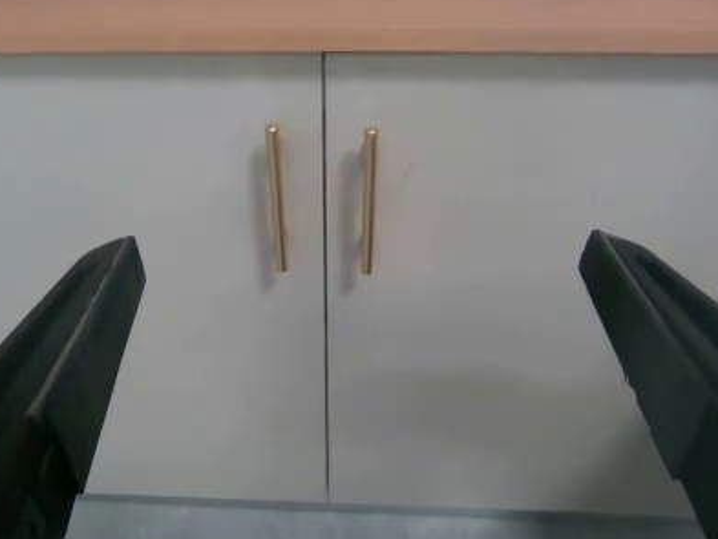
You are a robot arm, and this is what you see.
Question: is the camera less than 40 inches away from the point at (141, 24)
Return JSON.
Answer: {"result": true}

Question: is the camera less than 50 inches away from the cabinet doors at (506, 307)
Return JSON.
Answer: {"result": true}

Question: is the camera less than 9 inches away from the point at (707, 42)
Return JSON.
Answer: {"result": false}

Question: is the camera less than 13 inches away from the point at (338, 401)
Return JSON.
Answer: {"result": false}

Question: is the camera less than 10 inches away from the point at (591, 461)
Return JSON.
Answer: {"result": false}

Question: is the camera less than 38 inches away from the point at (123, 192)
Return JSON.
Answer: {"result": true}

